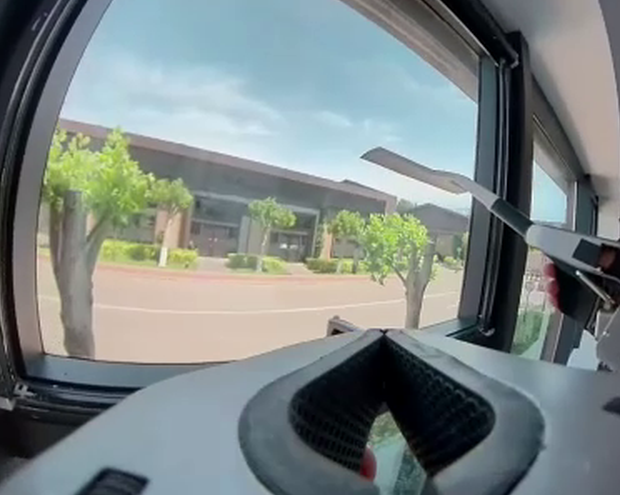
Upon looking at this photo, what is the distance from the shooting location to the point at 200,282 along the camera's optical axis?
1.170ft

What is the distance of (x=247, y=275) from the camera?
15.06 inches

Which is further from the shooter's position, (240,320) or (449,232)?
(449,232)

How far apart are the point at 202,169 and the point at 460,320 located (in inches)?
24.54

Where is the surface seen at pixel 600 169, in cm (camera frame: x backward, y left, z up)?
(-97.4, -202.9, 49.3)

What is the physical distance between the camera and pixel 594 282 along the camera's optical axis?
13.7 cm

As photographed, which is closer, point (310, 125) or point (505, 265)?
point (310, 125)

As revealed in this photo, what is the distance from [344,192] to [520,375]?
39.1cm

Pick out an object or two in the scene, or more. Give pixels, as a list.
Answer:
- squeegee (435, 177)

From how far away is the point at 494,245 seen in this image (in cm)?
48.9

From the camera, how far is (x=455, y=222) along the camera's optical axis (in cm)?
54.7

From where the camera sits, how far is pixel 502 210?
22.1 cm

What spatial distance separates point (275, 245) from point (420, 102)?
1.388ft

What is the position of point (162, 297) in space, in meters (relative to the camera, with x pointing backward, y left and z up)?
(-0.337, 0.198, -0.069)

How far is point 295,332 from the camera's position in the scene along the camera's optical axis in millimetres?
424

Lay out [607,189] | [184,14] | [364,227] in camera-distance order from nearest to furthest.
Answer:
[184,14]
[364,227]
[607,189]

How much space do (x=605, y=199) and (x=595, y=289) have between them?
306.6 cm

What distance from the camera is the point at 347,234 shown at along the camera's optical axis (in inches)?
17.28
